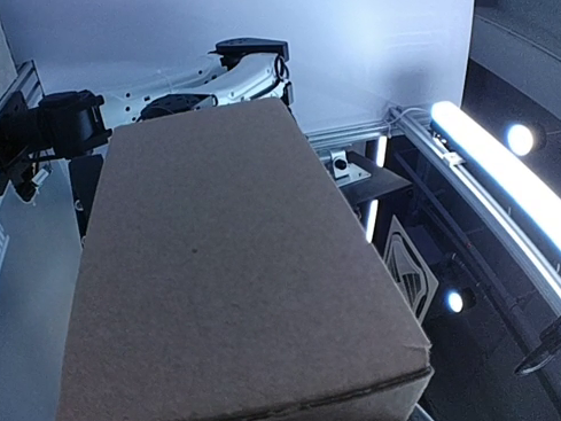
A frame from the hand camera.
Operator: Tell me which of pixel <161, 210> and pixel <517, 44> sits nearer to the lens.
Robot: pixel <161, 210>
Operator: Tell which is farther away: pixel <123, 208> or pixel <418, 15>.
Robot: pixel <418, 15>
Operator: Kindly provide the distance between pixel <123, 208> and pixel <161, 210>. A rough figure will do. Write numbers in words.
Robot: ten millimetres
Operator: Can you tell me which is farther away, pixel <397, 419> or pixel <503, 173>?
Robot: pixel <503, 173>
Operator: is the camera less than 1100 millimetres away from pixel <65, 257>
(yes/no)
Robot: yes
